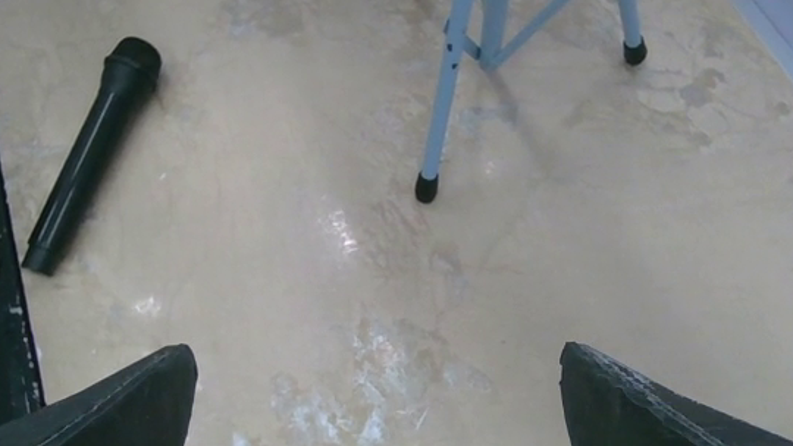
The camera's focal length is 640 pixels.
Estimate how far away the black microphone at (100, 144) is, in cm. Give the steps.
True span ≈ 22.9 cm
Edges: (46, 273), (145, 41)
Span in the image = √((145 - 46)² + (273 - 41)²) = 252 px
Distance = focal length × true span / span in the image = 640 × 22.9 / 252 = 58.2 cm
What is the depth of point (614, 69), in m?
0.585
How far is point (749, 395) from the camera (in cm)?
47.5
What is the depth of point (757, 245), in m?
0.516
